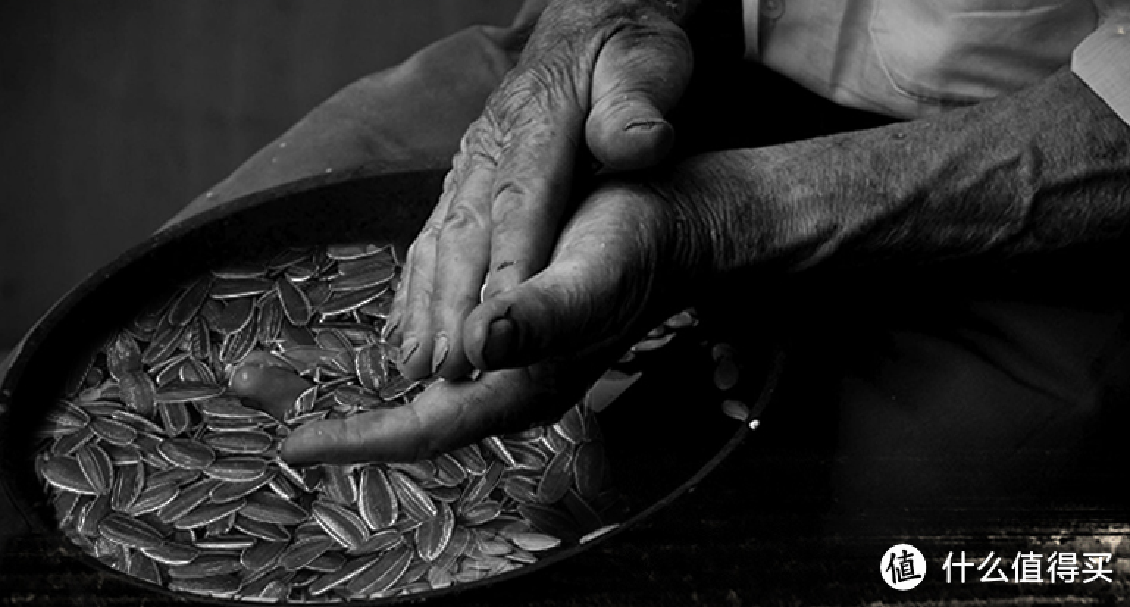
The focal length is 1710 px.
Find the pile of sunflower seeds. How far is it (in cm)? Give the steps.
Location: (279, 518)
Opposite edges: (55, 412), (623, 509)
Size in the image = √((623 − 55)² + (509 − 412)²) = 576 px
Physical size ≈ 21.5 cm
Distance = focal length × physical size / size in the image = 1710 × 21.5 / 576 = 63.8 cm
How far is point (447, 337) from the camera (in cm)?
61.2
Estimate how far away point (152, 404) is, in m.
0.655
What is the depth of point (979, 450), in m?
0.673
